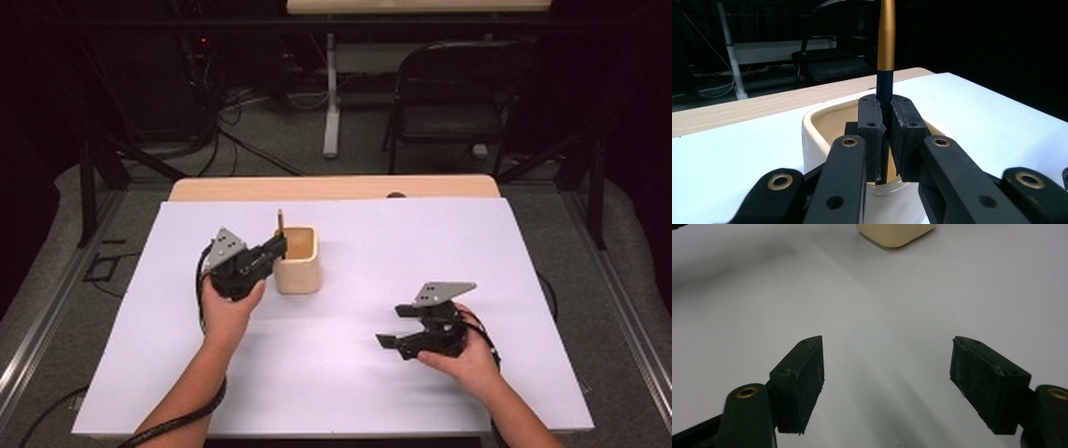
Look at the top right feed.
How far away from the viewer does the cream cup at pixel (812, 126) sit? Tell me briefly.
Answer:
Depth: 12.7 cm.
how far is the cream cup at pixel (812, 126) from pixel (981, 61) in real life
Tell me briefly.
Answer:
About 113.7 cm apart.
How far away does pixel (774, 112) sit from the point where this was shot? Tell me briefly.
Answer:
Roughly 35.6 cm from the viewpoint.
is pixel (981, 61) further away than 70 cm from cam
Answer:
yes
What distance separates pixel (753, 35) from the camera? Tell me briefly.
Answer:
I'd say 165.5 cm.
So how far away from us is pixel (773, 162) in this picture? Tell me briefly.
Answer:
24.0 cm, roughly.
